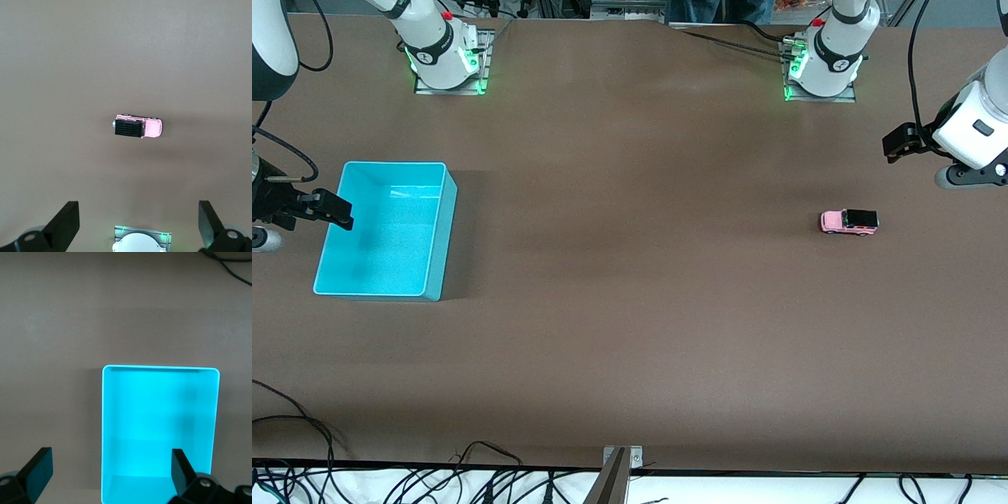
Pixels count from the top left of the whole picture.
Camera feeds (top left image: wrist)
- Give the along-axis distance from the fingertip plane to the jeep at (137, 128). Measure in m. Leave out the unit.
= 0.370
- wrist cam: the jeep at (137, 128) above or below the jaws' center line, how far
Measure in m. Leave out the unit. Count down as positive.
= -0.030
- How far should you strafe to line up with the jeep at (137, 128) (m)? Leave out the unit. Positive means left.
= +0.029
